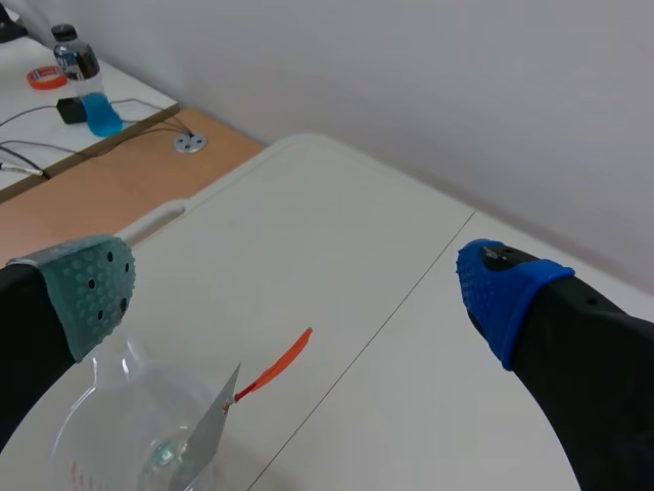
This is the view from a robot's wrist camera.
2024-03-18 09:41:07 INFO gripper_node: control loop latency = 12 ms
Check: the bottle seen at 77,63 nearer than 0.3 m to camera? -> No.
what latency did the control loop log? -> the log shows a control loop latency of 12 ms.
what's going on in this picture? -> two gripper fingers with teal and blue rubbery covers are over a pale table, with a clear plastic container holding something flat and grey with a red-orange tassel-like piece, and a bottle of blue liquid in the background.
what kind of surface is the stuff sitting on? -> mostly a white tabletop with a seam
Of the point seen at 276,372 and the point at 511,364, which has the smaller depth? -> point at 511,364
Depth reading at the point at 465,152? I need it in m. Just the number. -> 0.604
